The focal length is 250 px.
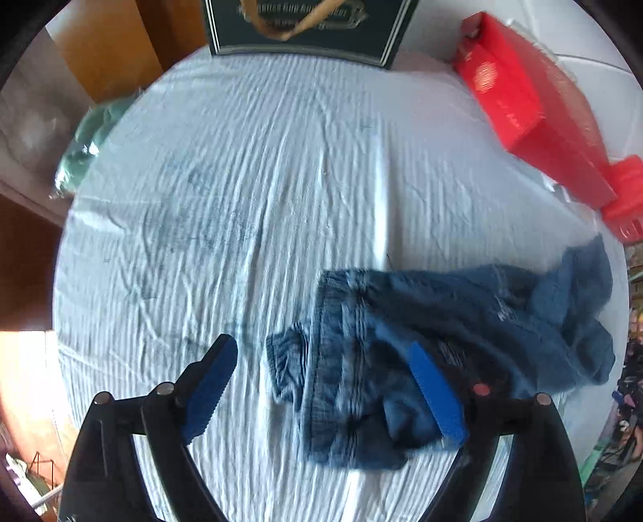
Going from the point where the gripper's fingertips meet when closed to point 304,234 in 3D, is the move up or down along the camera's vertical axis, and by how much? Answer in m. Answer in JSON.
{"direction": "up", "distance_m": 0.066}

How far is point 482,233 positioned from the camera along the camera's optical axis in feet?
0.820

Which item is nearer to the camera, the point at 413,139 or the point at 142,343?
the point at 142,343

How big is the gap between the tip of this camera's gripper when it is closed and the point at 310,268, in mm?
91

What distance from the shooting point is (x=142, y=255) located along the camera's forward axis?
0.191 metres

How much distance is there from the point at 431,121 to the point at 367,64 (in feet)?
0.439

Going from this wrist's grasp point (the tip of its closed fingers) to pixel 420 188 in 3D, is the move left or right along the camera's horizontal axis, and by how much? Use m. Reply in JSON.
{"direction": "right", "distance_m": 0.110}

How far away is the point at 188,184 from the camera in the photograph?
208 millimetres

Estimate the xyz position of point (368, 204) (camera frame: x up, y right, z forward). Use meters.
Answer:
(0.064, 0.047, 0.231)

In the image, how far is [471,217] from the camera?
25.0 cm

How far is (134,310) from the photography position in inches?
7.15

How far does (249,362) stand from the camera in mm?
192

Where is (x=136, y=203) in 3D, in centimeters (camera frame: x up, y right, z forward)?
(6.9, -19.0, 19.6)

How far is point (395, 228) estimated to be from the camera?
0.758 ft

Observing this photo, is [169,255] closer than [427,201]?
Yes

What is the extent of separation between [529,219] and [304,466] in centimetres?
44.2

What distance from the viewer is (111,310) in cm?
17.7

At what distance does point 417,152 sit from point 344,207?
0.127 metres

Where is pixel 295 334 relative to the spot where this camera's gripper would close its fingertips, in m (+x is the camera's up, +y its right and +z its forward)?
(-0.015, -0.019, 0.059)

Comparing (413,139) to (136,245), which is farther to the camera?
(413,139)

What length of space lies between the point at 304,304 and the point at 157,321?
13.7 centimetres

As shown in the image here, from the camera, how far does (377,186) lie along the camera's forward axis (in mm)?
236

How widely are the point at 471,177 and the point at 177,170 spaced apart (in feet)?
1.147

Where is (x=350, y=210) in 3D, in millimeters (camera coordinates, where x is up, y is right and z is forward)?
(57, 29, 227)

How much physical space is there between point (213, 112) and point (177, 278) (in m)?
0.193
